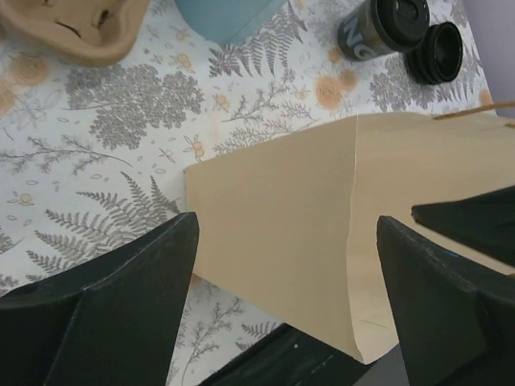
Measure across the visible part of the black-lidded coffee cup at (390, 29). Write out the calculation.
Actual size ≈ 8.2 cm
Edges: (362, 2), (411, 49)
Size in the image = √((411 − 362)² + (49 − 2)²) = 68 px
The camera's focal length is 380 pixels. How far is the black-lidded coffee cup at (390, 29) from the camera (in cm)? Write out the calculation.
Depth = focal length × actual size / size in the image = 380 × 8.2 / 68 = 45.8 cm
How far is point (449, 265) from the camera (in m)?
0.09
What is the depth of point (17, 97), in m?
0.33
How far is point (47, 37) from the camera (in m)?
0.29
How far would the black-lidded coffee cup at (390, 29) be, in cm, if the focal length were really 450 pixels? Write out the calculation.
Depth = focal length × actual size / size in the image = 450 × 8.2 / 68 = 54.3 cm
